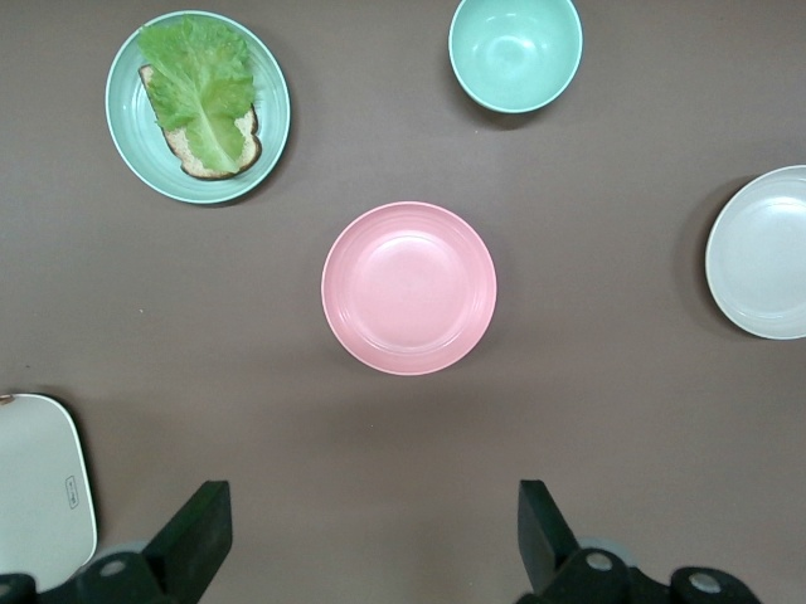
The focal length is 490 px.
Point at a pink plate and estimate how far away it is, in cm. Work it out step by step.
Pixel: (411, 286)
Opposite edges: (321, 288), (496, 288)
Size in pixels = 496 − 321 = 175 px
True size ≈ 19.7 cm
Distance = focal length × true size / size in pixels = 490 × 19.7 / 175 = 55.2 cm
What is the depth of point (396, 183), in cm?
55.7
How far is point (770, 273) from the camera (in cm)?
55.6
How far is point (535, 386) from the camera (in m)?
0.59
